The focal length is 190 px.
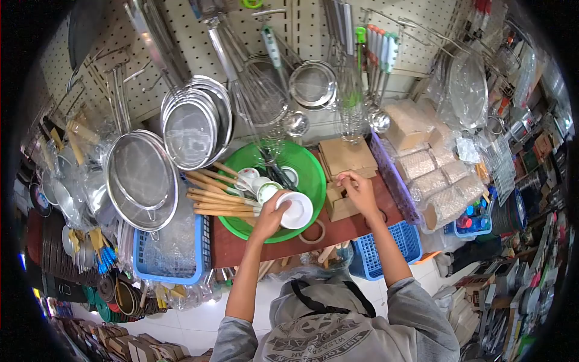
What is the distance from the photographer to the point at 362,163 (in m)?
0.693

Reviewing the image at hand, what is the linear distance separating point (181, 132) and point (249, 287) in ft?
1.173

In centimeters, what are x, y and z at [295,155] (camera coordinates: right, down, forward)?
(-0.5, -9.2, 62.8)

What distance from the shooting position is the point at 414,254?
0.944m

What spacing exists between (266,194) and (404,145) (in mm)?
485

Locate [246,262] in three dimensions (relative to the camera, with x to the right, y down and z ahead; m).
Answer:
(-0.112, 0.177, 0.375)

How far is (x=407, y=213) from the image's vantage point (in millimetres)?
581

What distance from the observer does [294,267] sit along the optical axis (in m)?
0.961

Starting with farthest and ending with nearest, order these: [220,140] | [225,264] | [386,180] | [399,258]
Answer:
1. [386,180]
2. [225,264]
3. [399,258]
4. [220,140]

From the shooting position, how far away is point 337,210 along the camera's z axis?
0.560 metres

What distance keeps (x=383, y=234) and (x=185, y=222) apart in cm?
67.1

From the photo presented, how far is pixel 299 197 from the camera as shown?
45.7 cm

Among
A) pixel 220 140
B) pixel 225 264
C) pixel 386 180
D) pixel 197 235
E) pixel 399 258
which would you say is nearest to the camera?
pixel 220 140

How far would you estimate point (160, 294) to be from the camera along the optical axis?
690mm

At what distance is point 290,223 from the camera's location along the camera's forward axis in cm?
44.7

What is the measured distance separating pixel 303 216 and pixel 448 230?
0.905 m

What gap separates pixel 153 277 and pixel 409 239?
4.361ft

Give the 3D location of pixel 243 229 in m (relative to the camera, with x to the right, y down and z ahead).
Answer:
(-0.155, 0.138, 0.518)

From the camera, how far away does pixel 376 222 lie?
16.57 inches

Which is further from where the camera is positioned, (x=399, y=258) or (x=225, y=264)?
(x=225, y=264)

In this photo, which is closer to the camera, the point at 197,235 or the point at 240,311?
the point at 240,311

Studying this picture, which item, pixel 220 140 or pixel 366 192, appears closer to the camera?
pixel 220 140

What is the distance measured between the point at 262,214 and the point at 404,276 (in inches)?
15.17
